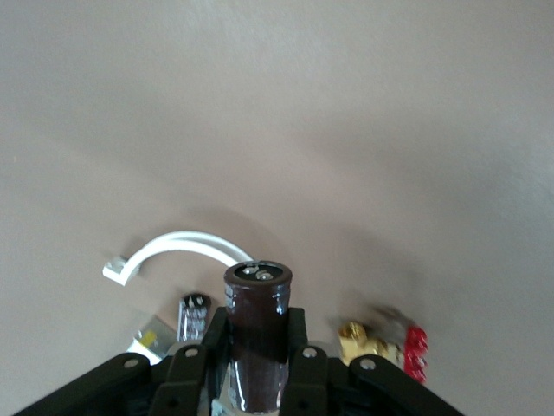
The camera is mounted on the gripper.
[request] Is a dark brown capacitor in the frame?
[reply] yes
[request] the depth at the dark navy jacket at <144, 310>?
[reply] I can't answer that: there isn't a dark navy jacket in the photo.
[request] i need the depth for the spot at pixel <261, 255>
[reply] 0.312 m
